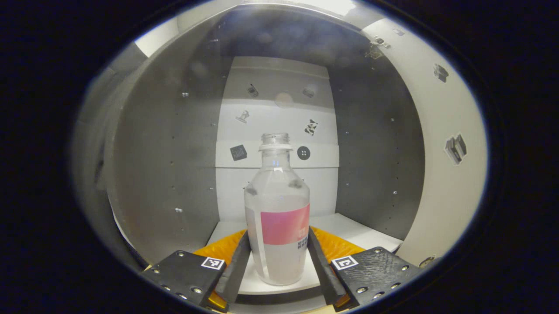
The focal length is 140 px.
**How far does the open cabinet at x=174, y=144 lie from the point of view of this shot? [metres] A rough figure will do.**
0.14 m

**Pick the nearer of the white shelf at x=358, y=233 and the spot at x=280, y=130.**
The white shelf at x=358, y=233

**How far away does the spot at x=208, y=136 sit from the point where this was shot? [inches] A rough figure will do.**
11 in

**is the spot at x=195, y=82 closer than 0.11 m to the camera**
No

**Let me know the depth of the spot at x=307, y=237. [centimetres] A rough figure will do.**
11 cm

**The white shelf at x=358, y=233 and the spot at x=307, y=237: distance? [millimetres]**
240 mm

